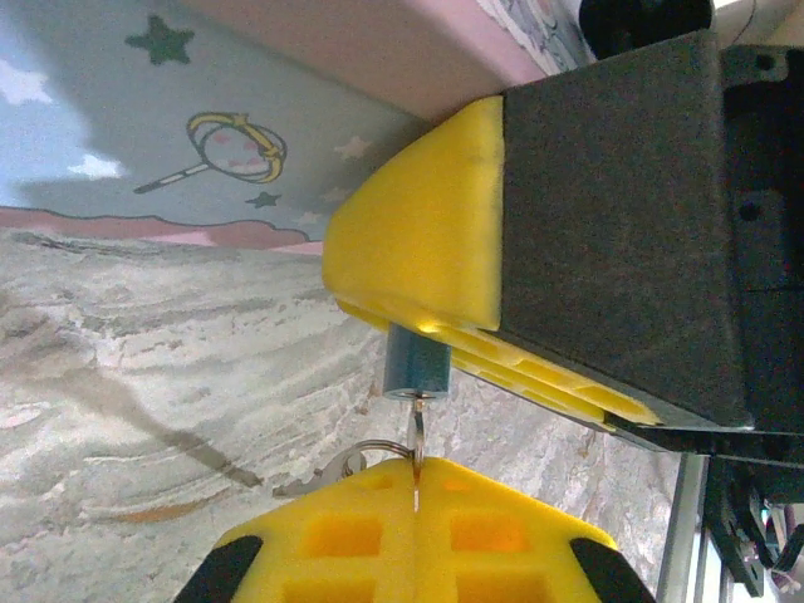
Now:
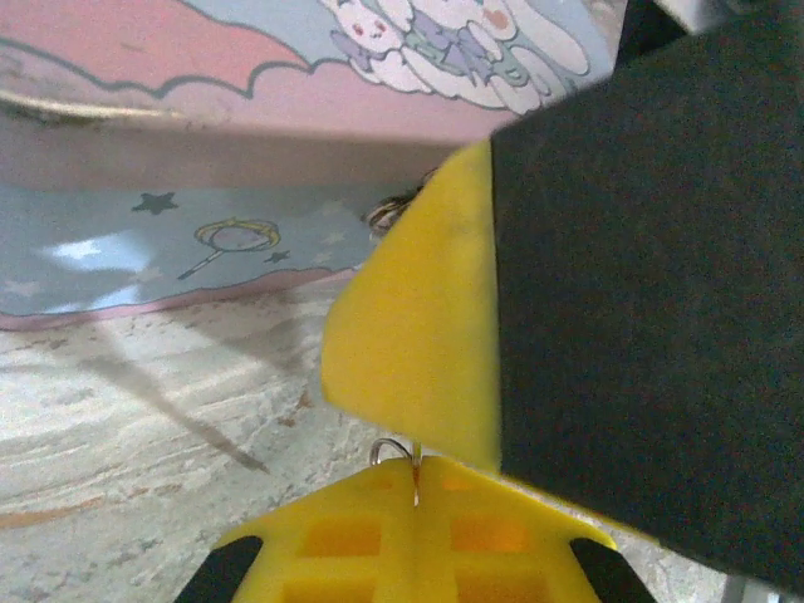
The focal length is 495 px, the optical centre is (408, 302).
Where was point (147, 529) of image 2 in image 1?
hidden
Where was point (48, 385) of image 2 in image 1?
[173, 385]
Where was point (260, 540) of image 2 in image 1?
on the gripper
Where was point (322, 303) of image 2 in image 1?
hidden
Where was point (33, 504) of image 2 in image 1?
[178, 497]
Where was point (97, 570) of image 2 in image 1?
hidden
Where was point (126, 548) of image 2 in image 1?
hidden
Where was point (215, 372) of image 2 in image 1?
[303, 367]
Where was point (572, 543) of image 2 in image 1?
on the gripper
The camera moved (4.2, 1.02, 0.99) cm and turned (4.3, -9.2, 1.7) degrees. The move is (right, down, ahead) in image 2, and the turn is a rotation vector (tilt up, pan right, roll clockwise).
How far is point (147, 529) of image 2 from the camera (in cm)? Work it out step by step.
Same point in image 1: hidden, so can't triangulate
Depth: about 10.2 cm
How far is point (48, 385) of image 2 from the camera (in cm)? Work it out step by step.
Same point in image 1: (173, 385)
Lens distortion: small
Without the rotation = (173, 385) rotated by (-4.3, 9.2, -1.7) degrees = (264, 423)
Disparity in x = 264 - 48 = 216 px
Pixels from centre = 264 - 408 = -144 px
Depth = (focal length * move right - pixels from centre * move ahead) / disparity = (495 * 4.2 - (-144) * 0.99) / 216 = (2079 - (-142.56)) / 216 = 2221.56 / 216 = 10.3 cm
